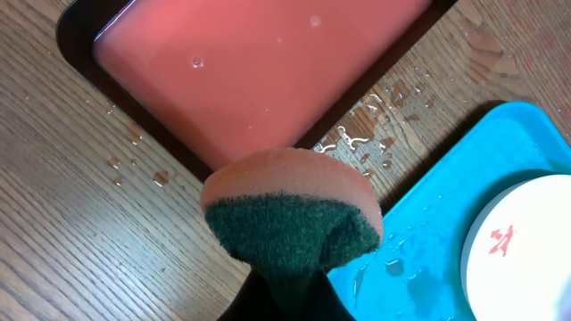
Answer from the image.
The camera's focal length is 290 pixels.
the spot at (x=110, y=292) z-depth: 0.254 m.
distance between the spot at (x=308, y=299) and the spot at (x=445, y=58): 0.290 m.
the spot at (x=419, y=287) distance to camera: 0.297 m.
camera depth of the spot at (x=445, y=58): 0.276 m.
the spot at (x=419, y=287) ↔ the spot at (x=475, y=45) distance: 0.249 m.
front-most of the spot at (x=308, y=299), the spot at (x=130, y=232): The spot at (x=308, y=299).
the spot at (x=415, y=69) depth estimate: 0.273 m.
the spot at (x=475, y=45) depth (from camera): 0.279 m.
